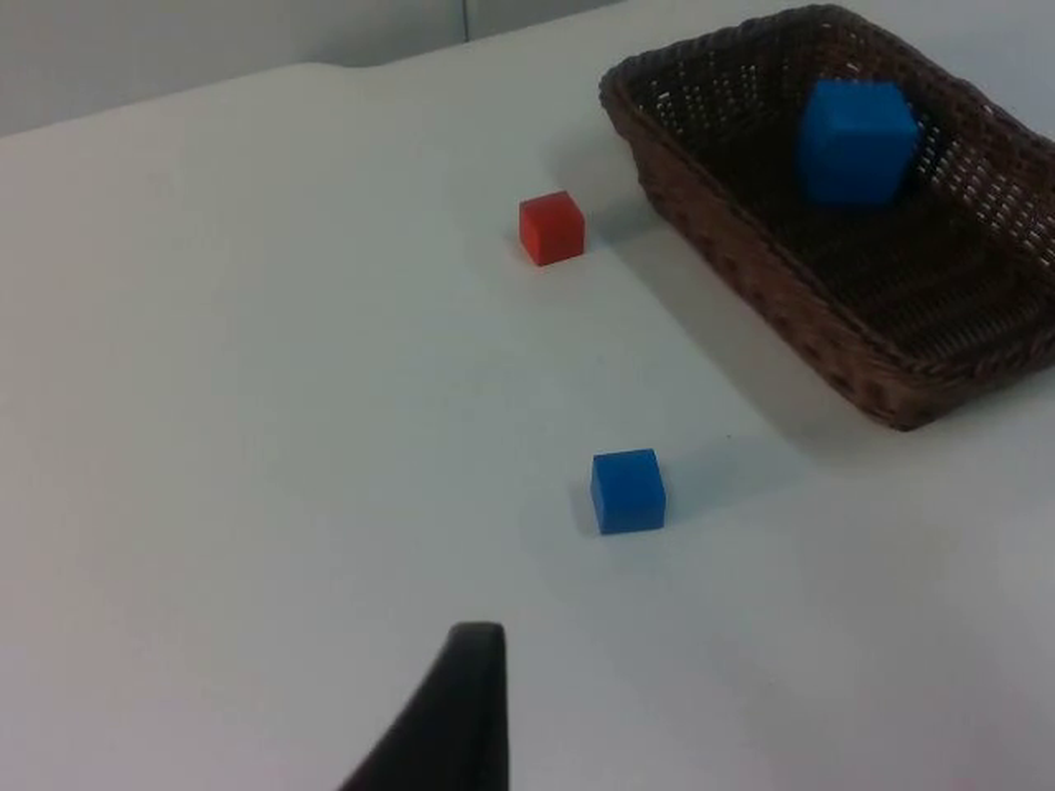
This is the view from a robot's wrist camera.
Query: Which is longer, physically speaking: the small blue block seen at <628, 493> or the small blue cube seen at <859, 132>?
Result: The small blue cube
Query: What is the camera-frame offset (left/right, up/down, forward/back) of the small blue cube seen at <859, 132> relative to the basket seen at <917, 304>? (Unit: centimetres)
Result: Left: 2.7 centimeters; up: 9.4 centimeters; forward: 1.1 centimeters
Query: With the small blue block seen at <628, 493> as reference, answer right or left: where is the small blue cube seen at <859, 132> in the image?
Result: Right
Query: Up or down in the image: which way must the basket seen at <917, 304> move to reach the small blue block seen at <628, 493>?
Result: Down
